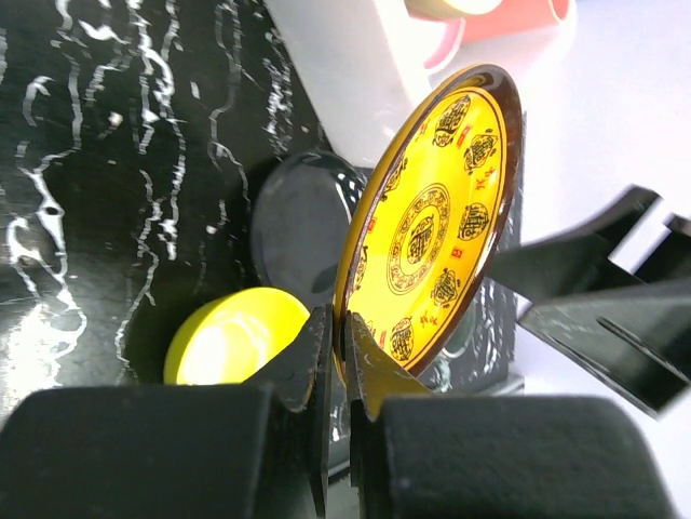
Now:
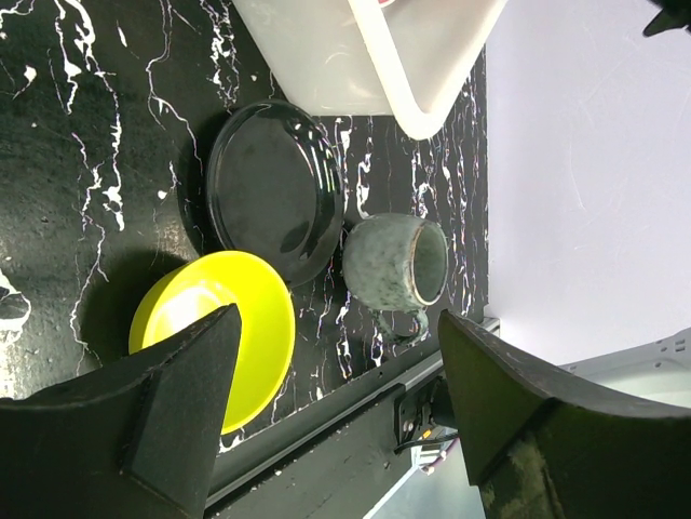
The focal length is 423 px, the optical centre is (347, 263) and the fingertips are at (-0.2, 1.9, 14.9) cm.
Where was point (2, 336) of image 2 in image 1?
[57, 347]
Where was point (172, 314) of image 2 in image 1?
[208, 342]
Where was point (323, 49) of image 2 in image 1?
[369, 107]
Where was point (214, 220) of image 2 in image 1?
[255, 256]
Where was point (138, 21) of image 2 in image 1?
[211, 77]
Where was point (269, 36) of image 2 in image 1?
[321, 93]
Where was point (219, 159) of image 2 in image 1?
[266, 200]
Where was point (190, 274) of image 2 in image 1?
[228, 305]
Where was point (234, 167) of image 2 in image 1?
[279, 208]
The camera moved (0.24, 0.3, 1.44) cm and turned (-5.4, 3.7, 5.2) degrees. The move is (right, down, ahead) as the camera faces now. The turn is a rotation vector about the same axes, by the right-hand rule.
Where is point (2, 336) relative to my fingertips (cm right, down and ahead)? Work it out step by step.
In image 1: (57, 347)
Lens distortion: small
With the camera's turn undone = (57, 347) rotated by (5.4, -3.7, -5.2) degrees = (28, 337)
Shift in x = 28 - 2 = 26 px
Pixels from centre = 28 - 347 = -319 px
Depth = (focal length * move right - pixels from centre * move ahead) / shift = (423 * 0.24 - (-319) * 1.44) / 26 = (101.52 - (-459.36)) / 26 = 560.88 / 26 = 21.6 cm
Right of the camera ≈ -17.9 cm
Down from the camera ≈ 3.8 cm
From the fingertips = (right, down, depth) - fingertips = (-17.9, 3.8, 21.6) - (-0.2, 1.9, 14.9) = (-17.7, 1.9, 6.7) cm
Would the fingertips close on that exact spot? no
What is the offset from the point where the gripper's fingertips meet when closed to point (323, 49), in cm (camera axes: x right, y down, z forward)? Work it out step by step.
In image 1: (369, 107)
Lens distortion: small, but the parallax is too slight for a reliable depth
Depth ≈ 28.8 cm
Right of the camera = (x - centre x) * depth / focal length = (323 - 347) * 28.8 / 423 = -1.6 cm
Down from the camera = (y - centre y) * depth / focal length = (49 - 263) * 28.8 / 423 = -14.6 cm
From the fingertips = (right, down, depth) - fingertips = (-1.6, -14.6, 28.8) - (-0.2, 1.9, 14.9) = (-1.4, -16.5, 13.9) cm
Would the fingertips close on that exact spot? no
